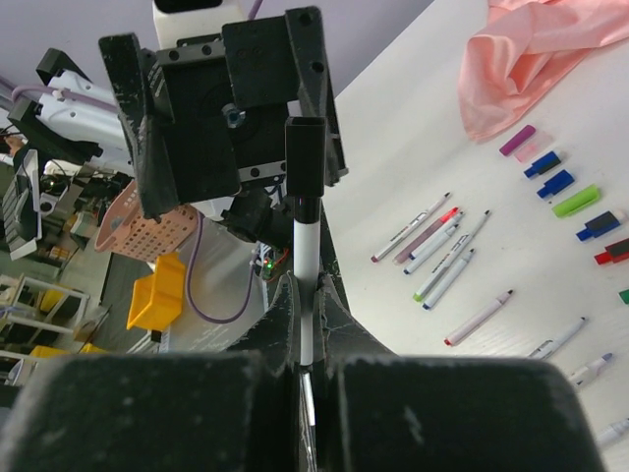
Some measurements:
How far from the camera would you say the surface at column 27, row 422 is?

3.1 cm

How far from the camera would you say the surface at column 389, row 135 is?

62.2 cm

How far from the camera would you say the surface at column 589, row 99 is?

40.7 cm

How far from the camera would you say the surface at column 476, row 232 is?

44.0 cm

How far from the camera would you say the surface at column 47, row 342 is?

431.2 cm

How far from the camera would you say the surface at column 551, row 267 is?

36.7 cm

